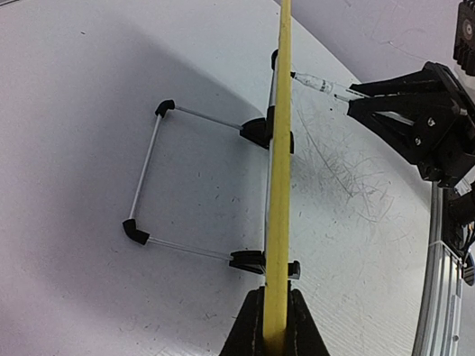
To center the yellow strip on the gripper's axis, what sideways and vertical motion is required (cm)?
0.0 left; 2.8 up

